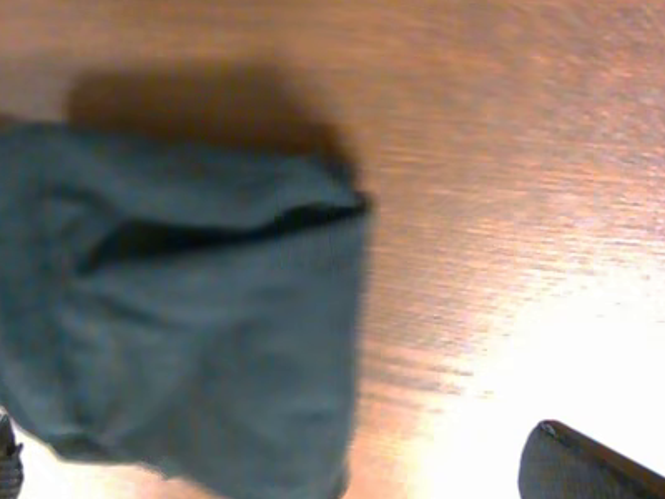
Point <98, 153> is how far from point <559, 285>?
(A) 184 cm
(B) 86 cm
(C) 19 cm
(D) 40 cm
C
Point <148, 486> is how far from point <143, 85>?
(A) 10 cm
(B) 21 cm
B
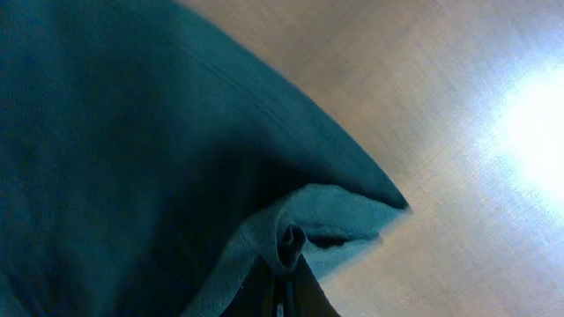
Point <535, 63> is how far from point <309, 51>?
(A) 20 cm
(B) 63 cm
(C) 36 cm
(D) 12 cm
D
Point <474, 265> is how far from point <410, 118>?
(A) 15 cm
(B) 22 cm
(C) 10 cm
C
